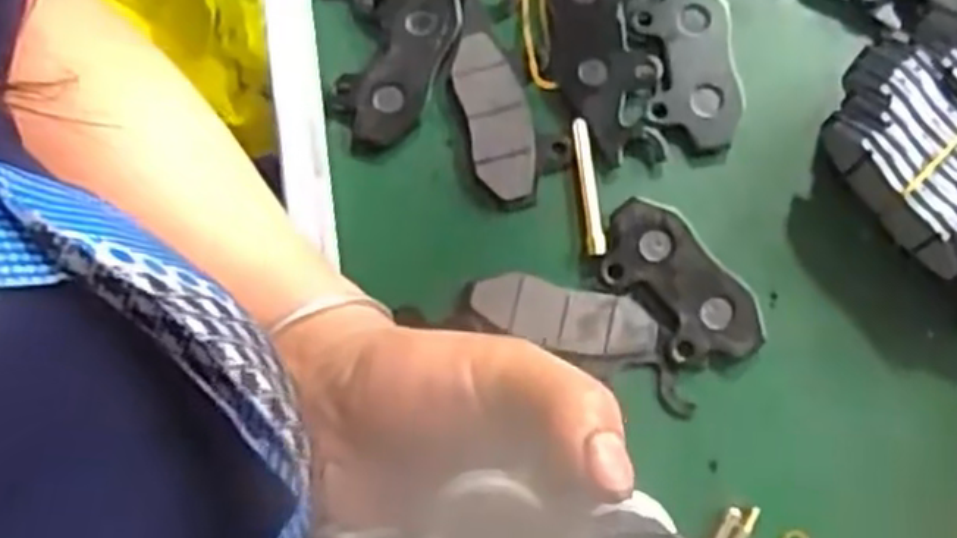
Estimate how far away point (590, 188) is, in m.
0.394
